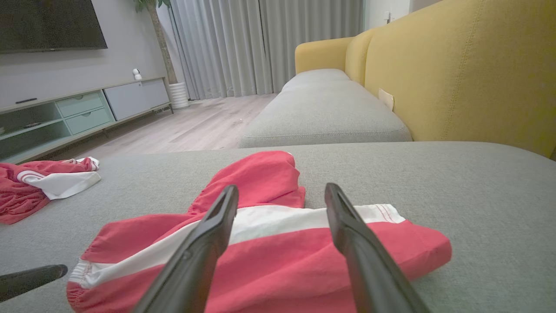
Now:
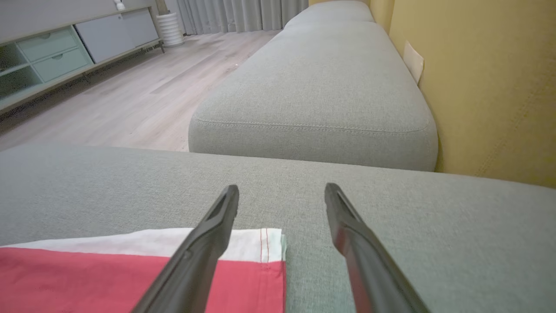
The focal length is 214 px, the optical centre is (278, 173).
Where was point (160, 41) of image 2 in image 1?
[170, 105]
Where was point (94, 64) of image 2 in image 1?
[115, 121]
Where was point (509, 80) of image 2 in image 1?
[441, 92]
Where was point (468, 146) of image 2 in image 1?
[430, 134]
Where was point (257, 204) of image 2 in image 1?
[321, 151]
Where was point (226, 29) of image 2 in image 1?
[225, 95]
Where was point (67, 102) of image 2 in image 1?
[89, 153]
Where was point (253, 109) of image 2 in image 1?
[288, 127]
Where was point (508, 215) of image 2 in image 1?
[450, 145]
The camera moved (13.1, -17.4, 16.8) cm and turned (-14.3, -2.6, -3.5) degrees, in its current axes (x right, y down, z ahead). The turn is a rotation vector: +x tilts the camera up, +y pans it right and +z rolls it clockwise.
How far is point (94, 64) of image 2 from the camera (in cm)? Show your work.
Same point in image 1: (115, 121)
Lens distortion: too large to triangulate
Estimated depth ~ 185.7 cm
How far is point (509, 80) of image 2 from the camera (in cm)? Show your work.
Same point in image 1: (441, 92)
Lens distortion: too large to triangulate
Estimated depth ~ 27.8 cm
